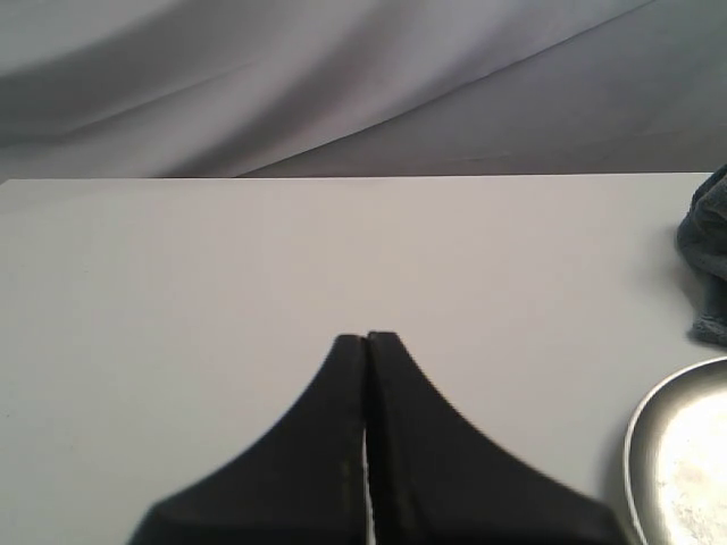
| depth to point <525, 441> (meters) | 0.333 |
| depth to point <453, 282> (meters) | 0.478 |
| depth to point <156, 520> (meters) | 0.056 |
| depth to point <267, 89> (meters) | 1.046 |
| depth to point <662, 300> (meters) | 0.437 |
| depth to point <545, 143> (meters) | 1.089 |
